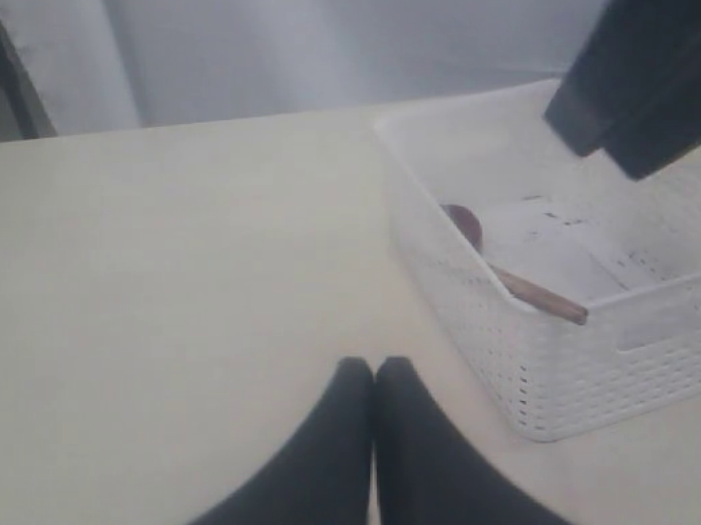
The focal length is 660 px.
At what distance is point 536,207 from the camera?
19.34 inches

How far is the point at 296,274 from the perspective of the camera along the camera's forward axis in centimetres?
45.4

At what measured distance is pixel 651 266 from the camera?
41.7 centimetres

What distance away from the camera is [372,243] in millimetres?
475

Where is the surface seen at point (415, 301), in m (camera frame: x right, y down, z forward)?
(0.041, 0.025, 0.417)

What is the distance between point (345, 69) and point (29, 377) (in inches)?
25.40

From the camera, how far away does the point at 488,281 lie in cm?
28.7

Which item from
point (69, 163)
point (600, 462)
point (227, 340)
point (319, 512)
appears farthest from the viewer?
point (69, 163)

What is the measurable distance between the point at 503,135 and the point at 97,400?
307mm

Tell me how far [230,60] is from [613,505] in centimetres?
75.9

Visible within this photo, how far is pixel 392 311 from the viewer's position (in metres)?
0.412

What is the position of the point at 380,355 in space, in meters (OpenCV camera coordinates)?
(0.017, 0.053, 0.382)

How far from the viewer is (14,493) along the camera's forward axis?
33.4 cm

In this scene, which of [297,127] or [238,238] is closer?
[238,238]

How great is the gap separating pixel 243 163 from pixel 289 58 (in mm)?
358

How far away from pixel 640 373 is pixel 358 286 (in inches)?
7.24

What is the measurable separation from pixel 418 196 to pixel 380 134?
0.261 feet

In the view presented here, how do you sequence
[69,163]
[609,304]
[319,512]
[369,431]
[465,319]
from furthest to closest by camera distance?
[69,163] → [465,319] → [609,304] → [369,431] → [319,512]

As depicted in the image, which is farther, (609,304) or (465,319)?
(465,319)

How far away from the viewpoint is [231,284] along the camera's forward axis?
45.3 cm

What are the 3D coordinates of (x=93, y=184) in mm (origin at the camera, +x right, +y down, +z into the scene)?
(-224, -69, 593)

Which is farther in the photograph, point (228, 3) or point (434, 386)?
point (228, 3)

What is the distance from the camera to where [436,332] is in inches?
15.46
